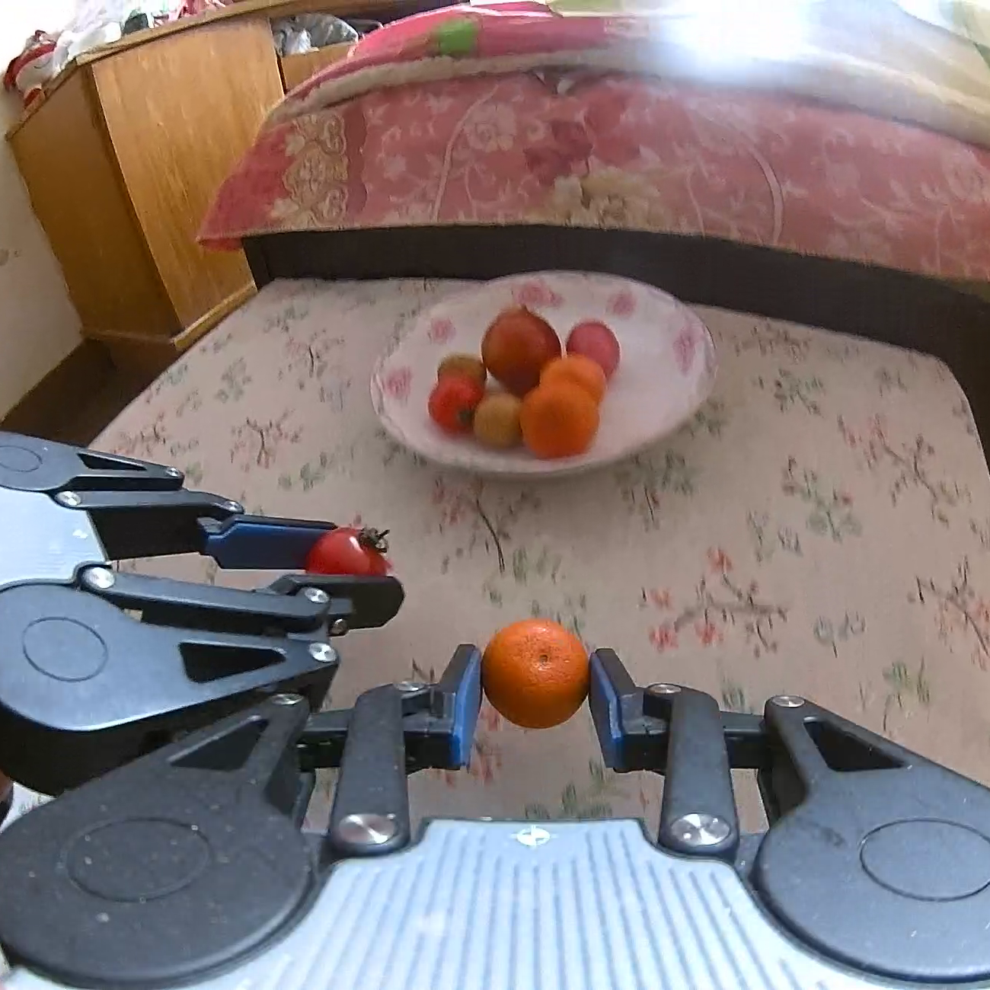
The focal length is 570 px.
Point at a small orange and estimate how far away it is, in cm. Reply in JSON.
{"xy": [537, 672], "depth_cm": 12.7}
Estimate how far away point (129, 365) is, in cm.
88.5
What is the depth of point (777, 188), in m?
0.277
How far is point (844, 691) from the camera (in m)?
0.180
